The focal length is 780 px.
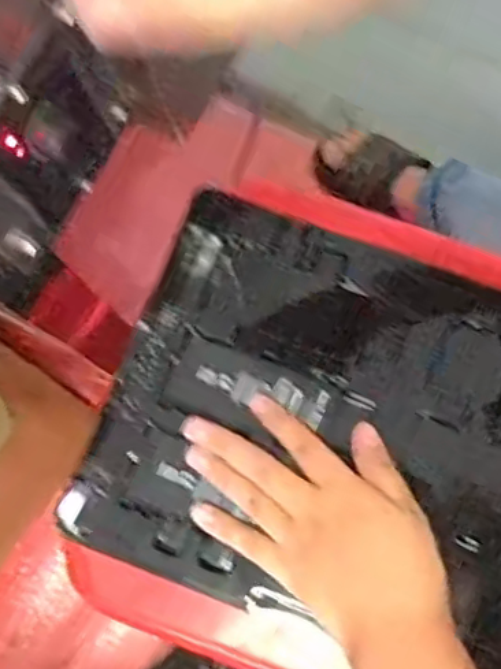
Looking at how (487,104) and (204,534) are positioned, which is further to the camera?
(487,104)

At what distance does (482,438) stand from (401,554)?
106 mm

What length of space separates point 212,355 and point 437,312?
0.464 feet

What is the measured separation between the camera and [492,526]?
446 millimetres

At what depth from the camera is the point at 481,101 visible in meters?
1.05

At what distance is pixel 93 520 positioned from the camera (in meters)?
0.46

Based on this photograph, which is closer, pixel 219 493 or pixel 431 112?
pixel 219 493

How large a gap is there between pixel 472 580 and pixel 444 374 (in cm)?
12.3

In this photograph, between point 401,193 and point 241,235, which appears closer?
point 241,235

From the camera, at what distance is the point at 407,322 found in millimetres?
478

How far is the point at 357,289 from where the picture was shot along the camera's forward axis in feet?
1.58

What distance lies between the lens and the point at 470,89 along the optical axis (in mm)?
1041

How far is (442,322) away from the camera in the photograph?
0.47 meters

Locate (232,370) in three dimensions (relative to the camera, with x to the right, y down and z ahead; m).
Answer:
(-0.010, 0.022, 0.478)

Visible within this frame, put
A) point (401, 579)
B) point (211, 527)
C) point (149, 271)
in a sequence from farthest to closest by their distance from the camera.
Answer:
point (149, 271) > point (211, 527) > point (401, 579)

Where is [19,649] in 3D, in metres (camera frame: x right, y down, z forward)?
(-0.274, 0.378, 0.963)

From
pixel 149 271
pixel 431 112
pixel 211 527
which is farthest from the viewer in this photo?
pixel 431 112

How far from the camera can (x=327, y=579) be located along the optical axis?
39.6cm

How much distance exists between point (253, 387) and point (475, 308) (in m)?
0.15

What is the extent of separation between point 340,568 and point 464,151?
81.7 centimetres

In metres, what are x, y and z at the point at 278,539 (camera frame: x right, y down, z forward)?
(0.016, 0.113, 0.430)

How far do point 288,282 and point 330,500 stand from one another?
0.14 meters

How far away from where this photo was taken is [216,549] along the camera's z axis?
0.45 m
